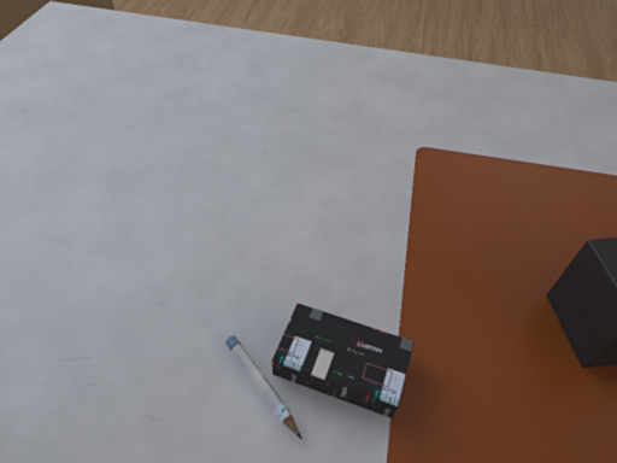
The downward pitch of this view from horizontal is 50 degrees.
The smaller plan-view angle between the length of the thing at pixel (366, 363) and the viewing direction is 71 degrees.
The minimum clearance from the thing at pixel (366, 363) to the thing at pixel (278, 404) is 6 mm.
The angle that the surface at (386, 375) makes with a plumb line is 90 degrees.
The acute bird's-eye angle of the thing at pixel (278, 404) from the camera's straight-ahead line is 39 degrees.
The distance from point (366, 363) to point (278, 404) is 67 mm.
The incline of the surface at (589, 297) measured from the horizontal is 90 degrees.
